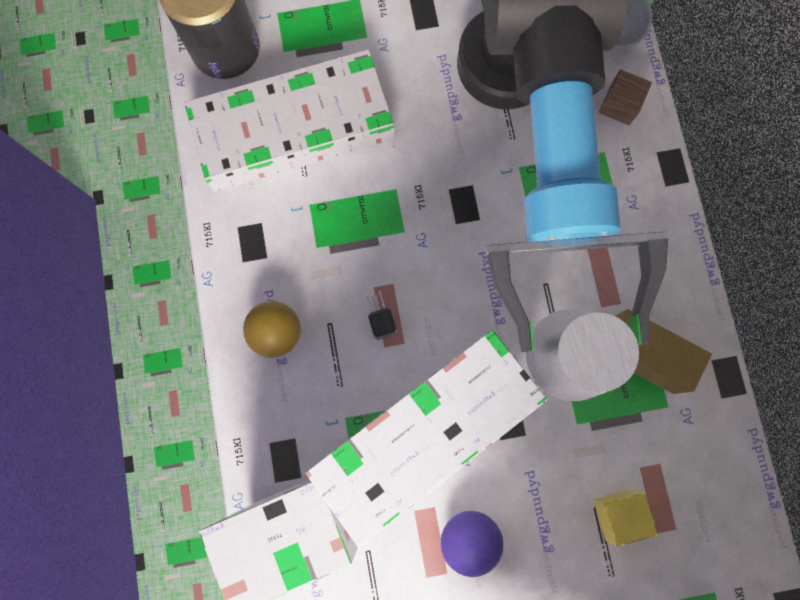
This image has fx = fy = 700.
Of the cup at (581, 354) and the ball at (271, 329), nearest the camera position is the cup.
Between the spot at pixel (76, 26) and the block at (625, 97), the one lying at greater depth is the spot at pixel (76, 26).
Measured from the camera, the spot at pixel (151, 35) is 58.4 inches away.
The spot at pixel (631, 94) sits 27.7 inches from the camera.
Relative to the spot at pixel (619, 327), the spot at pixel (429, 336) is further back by 10.9 inches.
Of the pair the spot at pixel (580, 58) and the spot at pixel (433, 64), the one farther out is the spot at pixel (433, 64).
